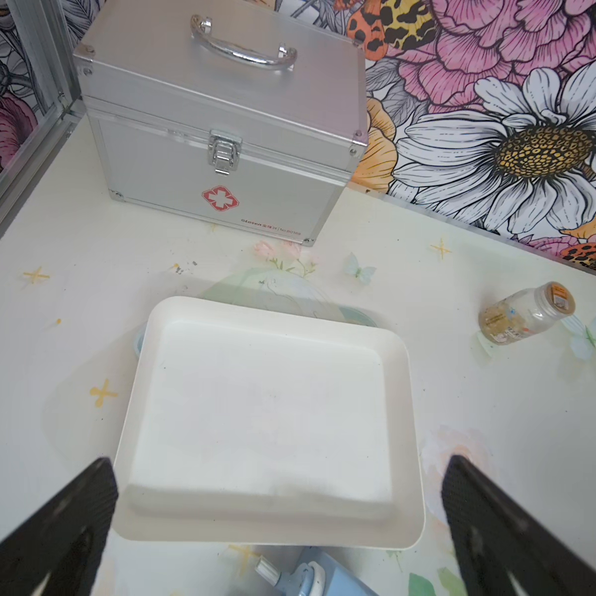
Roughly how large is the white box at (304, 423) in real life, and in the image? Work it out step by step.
Actual size ~ 27.4 cm
Edge pixels: (126, 417), (414, 428)
Size in pixels = sqrt((414 - 126)**2 + (428 - 417)**2) = 288 px
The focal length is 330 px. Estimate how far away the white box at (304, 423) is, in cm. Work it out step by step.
Depth = focal length * actual size / size in pixels = 330 * 27.4 / 288 = 31.4 cm
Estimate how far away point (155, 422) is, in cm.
30.6
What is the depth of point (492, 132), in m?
0.422
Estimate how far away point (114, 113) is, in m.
0.294
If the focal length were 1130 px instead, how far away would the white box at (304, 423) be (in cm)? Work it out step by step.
Depth = focal length * actual size / size in pixels = 1130 * 27.4 / 288 = 107.5 cm
